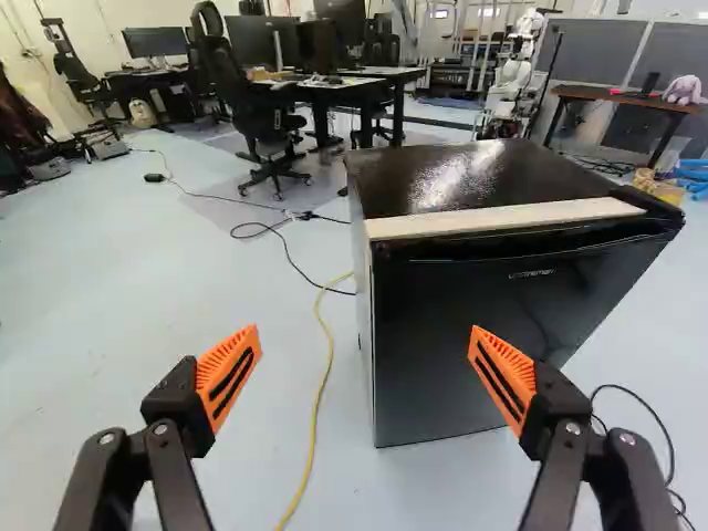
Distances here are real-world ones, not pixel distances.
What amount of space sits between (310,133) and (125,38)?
7.717ft

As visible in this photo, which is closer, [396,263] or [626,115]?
[396,263]

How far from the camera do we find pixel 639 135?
2342 millimetres

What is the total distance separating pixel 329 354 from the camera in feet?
3.61

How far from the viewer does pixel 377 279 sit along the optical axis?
0.37 m

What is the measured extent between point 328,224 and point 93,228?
70.72 inches

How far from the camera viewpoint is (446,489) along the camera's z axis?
759 mm

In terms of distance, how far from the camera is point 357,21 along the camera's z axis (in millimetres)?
1745

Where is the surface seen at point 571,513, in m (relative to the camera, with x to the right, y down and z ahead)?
(0.063, 0.072, 0.077)

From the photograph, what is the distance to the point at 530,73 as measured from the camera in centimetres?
220.3

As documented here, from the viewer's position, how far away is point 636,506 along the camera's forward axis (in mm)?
77

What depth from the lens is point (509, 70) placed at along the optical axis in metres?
2.17

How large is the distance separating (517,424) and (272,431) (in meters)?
0.96

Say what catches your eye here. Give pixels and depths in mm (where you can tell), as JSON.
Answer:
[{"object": "pale floor", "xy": [121, 322], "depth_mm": 1263}, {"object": "cream strip", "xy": [499, 218], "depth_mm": 382}, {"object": "black chair", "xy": [262, 112], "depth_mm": 1730}, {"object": "fridge", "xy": [487, 322]}]

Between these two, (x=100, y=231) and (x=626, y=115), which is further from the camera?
(x=626, y=115)

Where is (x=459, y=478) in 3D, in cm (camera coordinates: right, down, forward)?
(28.2, 60.0, 77.8)

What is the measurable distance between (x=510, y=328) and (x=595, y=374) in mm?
892

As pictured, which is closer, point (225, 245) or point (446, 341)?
point (446, 341)
